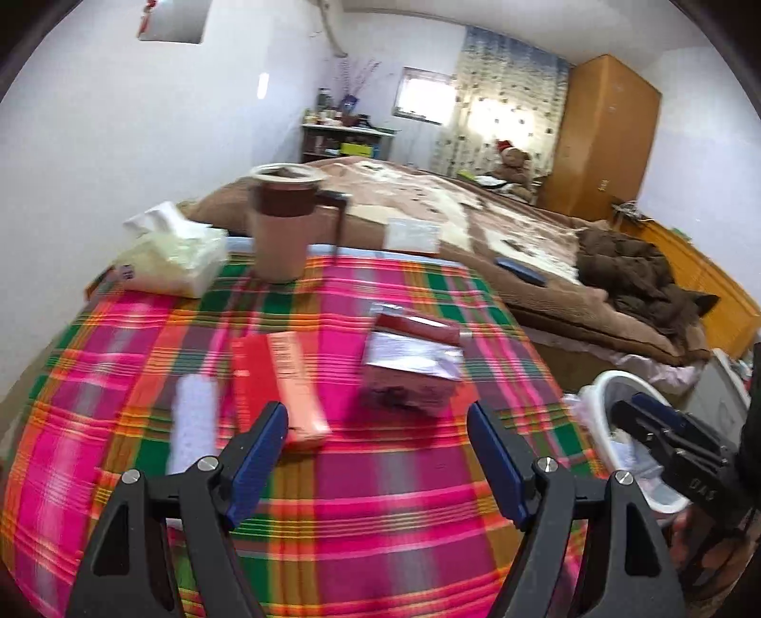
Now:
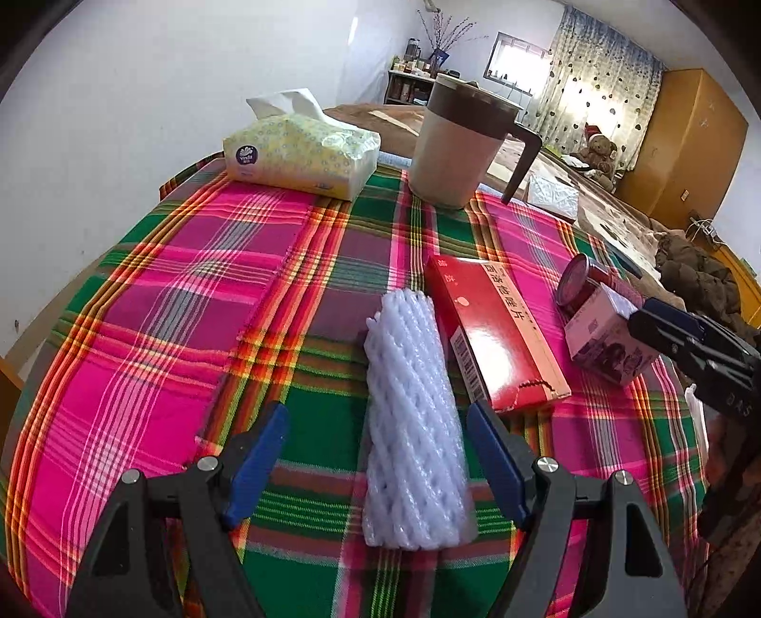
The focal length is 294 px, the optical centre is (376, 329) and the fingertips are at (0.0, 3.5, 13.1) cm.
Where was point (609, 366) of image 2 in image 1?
[401, 404]
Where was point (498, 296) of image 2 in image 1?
[272, 364]
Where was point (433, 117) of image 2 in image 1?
[252, 213]
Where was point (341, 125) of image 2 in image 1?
[191, 233]
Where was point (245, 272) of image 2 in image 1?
[123, 369]
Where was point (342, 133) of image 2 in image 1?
[185, 244]
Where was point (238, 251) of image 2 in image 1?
[121, 353]
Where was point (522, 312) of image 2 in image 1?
[293, 373]
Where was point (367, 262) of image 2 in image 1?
[198, 350]
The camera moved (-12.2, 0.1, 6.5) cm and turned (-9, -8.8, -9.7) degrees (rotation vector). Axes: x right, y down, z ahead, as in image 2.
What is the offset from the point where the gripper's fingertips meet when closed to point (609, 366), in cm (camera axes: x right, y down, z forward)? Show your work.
Same point in image 1: (401, 404)
Lens distortion: too large to triangulate
Depth by eye ~ 16.2 cm
Right of the camera ~ 17.0 cm
Down from the camera ~ 2.7 cm
From the fingertips = (right, down, depth) - fingertips = (17.0, 2.7, 16.2) - (0.0, 3.5, 13.1) = (17.0, -0.8, 3.1) cm
Between the fingers? no
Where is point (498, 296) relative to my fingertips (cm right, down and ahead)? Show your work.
Same point in image 1: (272, 364)
Lens distortion: too large to triangulate
Depth by eye ~ 17.1 cm
Right of the camera ~ 7.6 cm
Down from the camera ~ -2.0 cm
From the fingertips = (right, down, depth) - fingertips = (7.6, -2.0, 17.1) - (0.0, 3.5, 13.1) = (7.6, -5.5, 4.0) cm
Between the fingers? no
